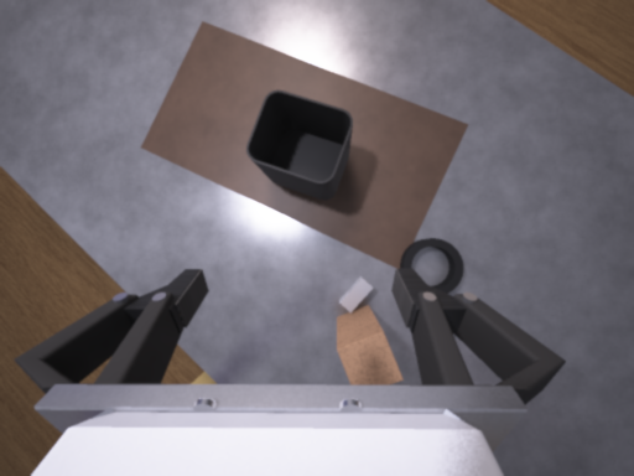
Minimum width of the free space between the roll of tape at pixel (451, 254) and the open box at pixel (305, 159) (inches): 6.9
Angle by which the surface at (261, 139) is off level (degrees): 90
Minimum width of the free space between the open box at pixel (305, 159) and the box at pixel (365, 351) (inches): 8.8
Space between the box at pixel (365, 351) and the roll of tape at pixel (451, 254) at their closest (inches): 3.3
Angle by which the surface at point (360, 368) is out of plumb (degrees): 90
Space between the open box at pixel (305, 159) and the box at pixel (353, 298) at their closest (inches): 6.5
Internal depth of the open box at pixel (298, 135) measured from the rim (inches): 4.5
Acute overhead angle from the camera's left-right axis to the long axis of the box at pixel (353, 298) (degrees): 48
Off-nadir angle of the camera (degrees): 6
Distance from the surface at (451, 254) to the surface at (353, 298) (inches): 7.6
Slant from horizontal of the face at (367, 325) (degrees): 90
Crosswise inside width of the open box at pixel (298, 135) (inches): 4.5
